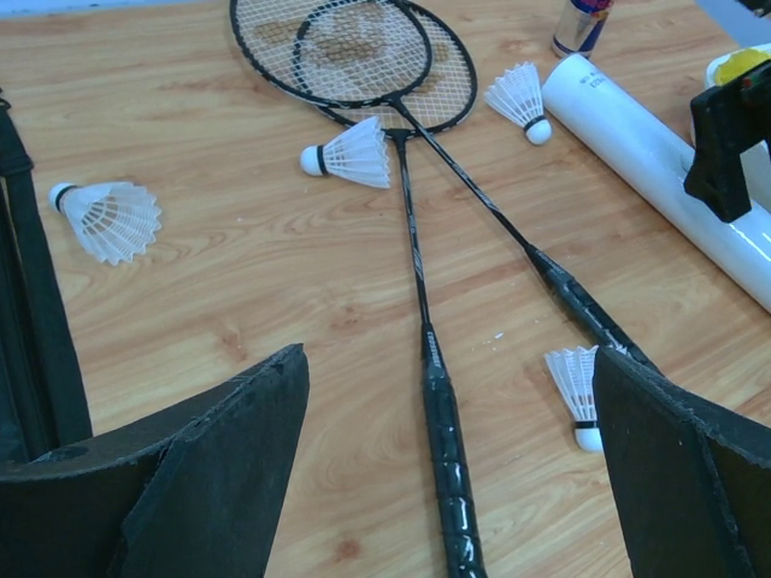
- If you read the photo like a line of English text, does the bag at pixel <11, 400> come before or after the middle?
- Before.
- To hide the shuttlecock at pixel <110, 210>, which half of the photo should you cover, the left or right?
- Left.
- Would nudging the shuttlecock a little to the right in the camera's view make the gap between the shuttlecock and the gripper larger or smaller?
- Smaller.
